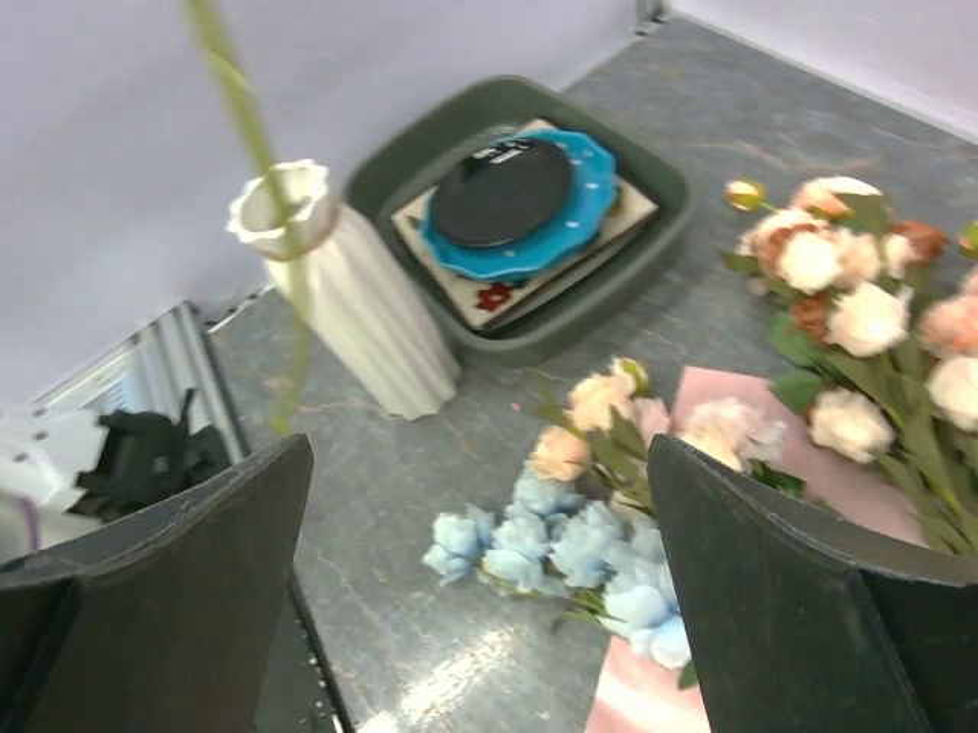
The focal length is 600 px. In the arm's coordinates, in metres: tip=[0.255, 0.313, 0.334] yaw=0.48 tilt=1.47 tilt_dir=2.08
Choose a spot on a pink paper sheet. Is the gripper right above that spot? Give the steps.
Pink paper sheet: pixel (636, 698)
Going straight down, the gripper lands at: (615, 651)
Gap right in the picture ~ 0.010 m
Gap up in the picture ~ -0.029 m
Picture right, in the arm's axes = (cos(yaw), sin(yaw)) = (cos(0.48), sin(0.48)) = (0.887, 0.462)
Picture up, in the arm's axes = (-sin(yaw), cos(yaw)) = (-0.462, 0.887)
Move = gap right * picture right + gap up * picture up = 0.010 * (0.887, 0.462) + (-0.029) * (-0.462, 0.887) = (0.022, -0.021) m
New position = tip + move = (0.255, 0.313) + (0.022, -0.021) = (0.277, 0.292) m
Length of the move = sqrt(0.022**2 + (-0.021)**2) = 0.030 m
Lined up (within 0.02 m)? 0.030 >= 0.02, so no
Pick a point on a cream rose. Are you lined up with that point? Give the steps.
Cream rose: pixel (850, 426)
Going straight down, the gripper lands at: (615, 651)
Gap right in the picture ~ 0.165 m
Gap up in the picture ~ 0.106 m
Picture right, in the arm's axes = (cos(yaw), sin(yaw)) = (cos(0.48), sin(0.48)) = (0.887, 0.462)
Picture up, in the arm's axes = (-sin(yaw), cos(yaw)) = (-0.462, 0.887)
Move = gap right * picture right + gap up * picture up = 0.165 * (0.887, 0.462) + 0.106 * (-0.462, 0.887) = (0.097, 0.170) m
New position = tip + move = (0.255, 0.313) + (0.097, 0.170) = (0.352, 0.483) m
Length of the move = sqrt(0.097**2 + 0.170**2) = 0.196 m
Lined up (within 0.02 m)? 0.196 >= 0.02, so no
